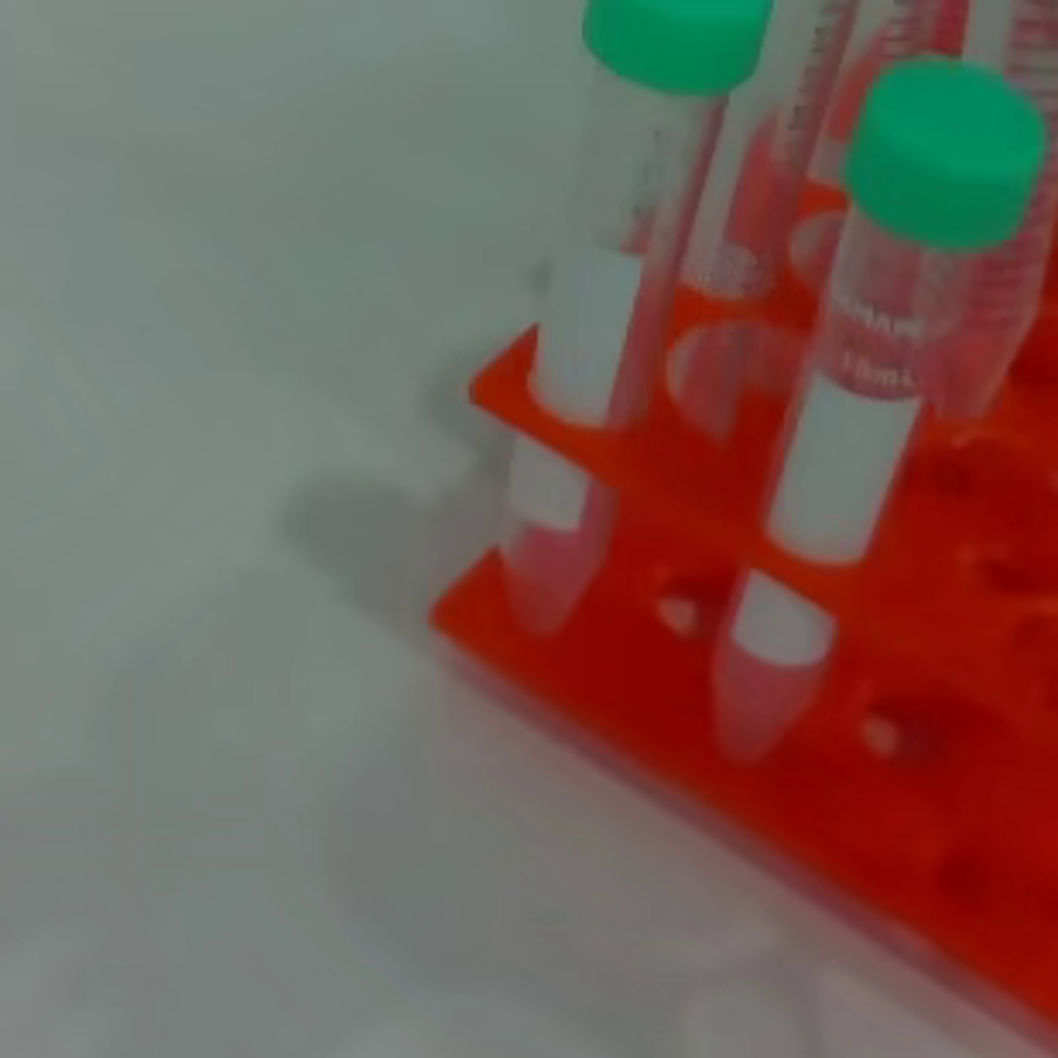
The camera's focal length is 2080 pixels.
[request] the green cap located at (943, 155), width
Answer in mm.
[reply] It measures about 19 mm.
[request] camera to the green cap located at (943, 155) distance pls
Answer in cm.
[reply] Roughly 21.7 cm.
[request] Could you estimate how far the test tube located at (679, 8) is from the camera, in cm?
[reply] It's about 22.6 cm away.
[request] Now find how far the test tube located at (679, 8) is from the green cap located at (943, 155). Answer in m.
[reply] Best guess: 0.034 m.
